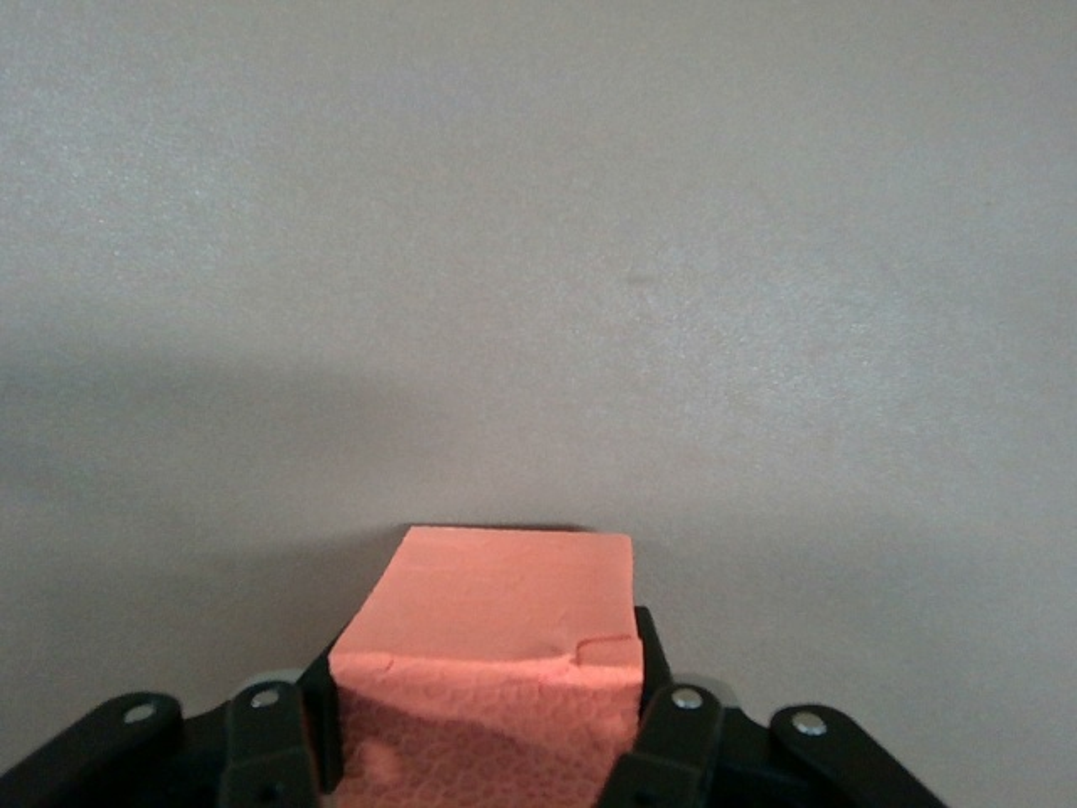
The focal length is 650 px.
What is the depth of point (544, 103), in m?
0.175
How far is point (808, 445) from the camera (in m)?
0.193
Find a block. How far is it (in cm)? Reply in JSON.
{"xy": [488, 664], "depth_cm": 11.9}
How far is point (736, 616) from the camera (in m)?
0.194
